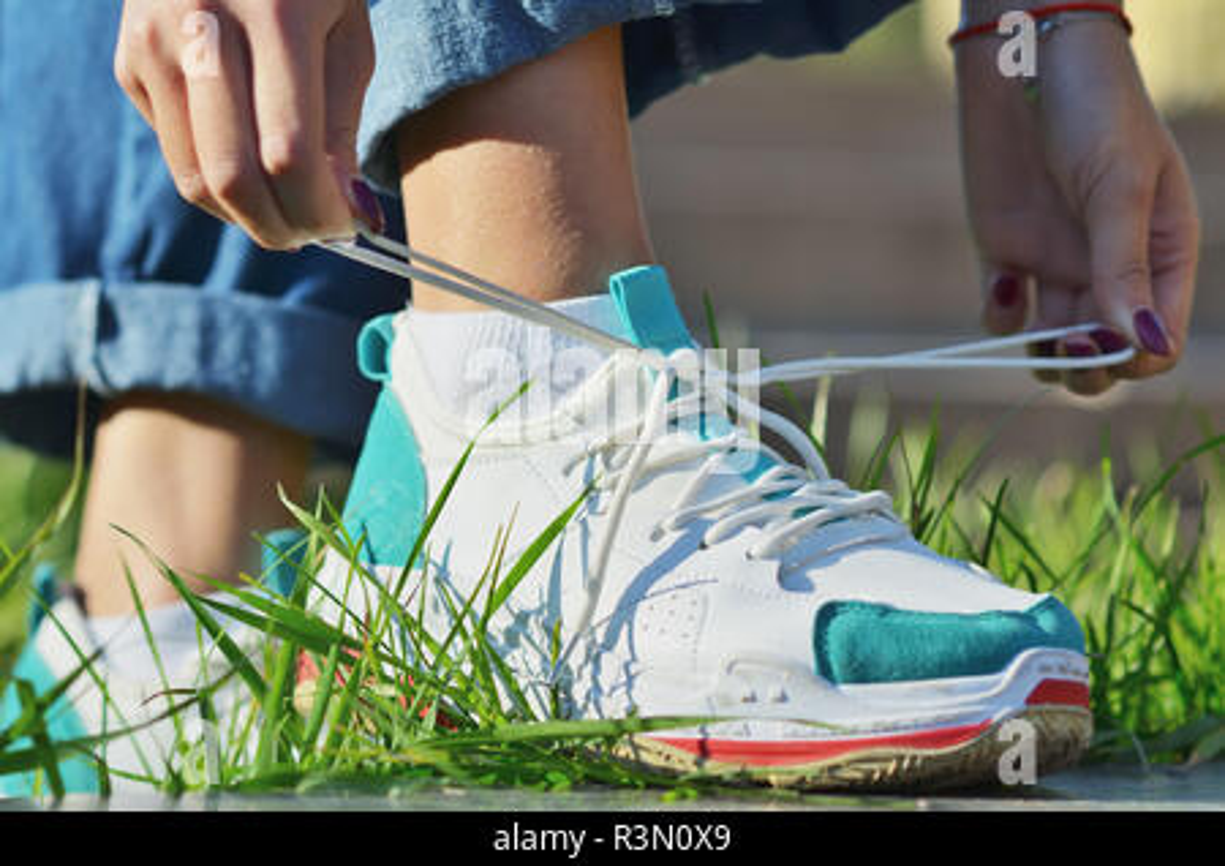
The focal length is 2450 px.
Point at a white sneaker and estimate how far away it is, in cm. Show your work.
Pixel: (714, 578)
Endpoints: (371, 426), (1079, 747)
Size in the image = √((1079 − 371)² + (747 − 426)²) = 777 px
Real size ≈ 25.0 cm
Depth = focal length × real size ÷ size in the image = 2450 × 25.0 ÷ 777 = 78.8 cm
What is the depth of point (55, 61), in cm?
111.7
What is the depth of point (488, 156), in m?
0.849
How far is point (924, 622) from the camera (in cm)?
76.5
